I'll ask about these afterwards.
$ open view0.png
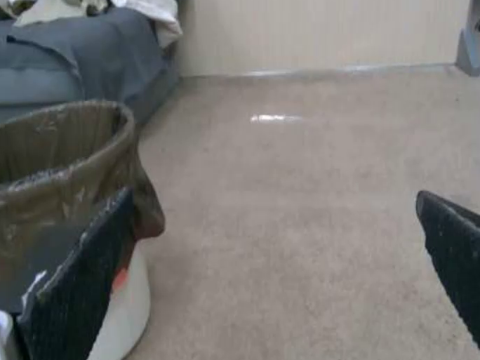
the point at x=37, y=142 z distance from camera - 21 inches
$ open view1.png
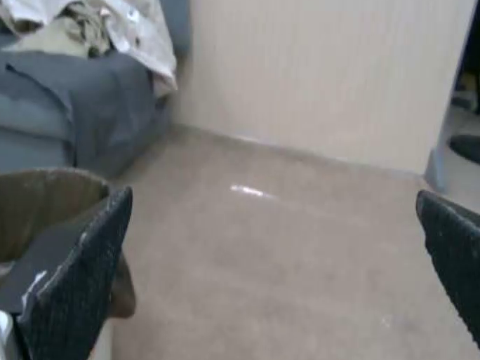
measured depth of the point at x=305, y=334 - 27 inches
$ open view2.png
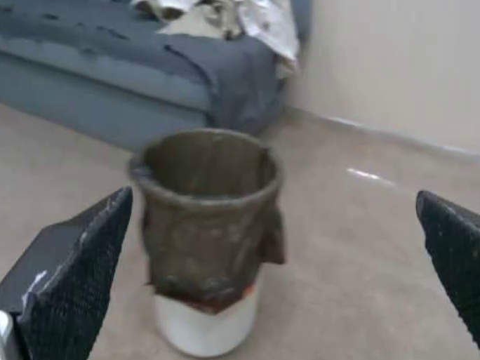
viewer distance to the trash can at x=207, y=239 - 19 inches
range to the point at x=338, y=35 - 58 inches
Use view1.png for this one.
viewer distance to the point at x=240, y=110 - 60 inches
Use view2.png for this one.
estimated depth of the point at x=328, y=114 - 63 inches
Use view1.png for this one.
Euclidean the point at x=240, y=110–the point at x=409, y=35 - 28 inches
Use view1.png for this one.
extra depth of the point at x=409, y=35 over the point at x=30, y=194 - 31 inches
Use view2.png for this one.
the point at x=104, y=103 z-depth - 45 inches
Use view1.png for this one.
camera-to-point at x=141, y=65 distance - 45 inches
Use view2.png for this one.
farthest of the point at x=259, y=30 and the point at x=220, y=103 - the point at x=259, y=30
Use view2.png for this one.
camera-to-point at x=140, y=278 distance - 28 inches
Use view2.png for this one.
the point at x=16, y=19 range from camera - 47 inches
